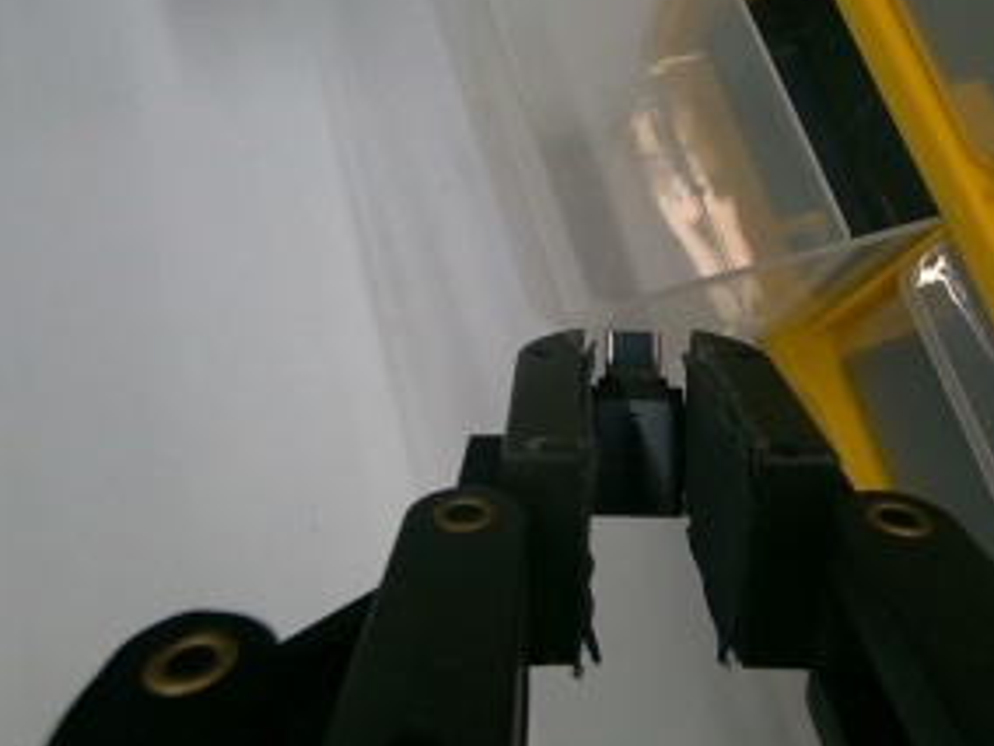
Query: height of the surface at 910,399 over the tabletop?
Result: It's 5.0 centimetres up.
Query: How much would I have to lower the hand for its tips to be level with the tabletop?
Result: The tips are 15.5 centimetres up.
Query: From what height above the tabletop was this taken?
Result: The camera is at 26.3 centimetres.
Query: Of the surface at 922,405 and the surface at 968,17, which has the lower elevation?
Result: The surface at 922,405 is lower.
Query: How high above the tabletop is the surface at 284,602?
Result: Its height is 0.0 centimetres.
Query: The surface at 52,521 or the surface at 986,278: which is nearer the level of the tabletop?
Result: The surface at 52,521 is lower.
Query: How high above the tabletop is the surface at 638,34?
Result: Its height is 4.1 centimetres.
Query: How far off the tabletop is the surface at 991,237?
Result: Its height is 11.9 centimetres.
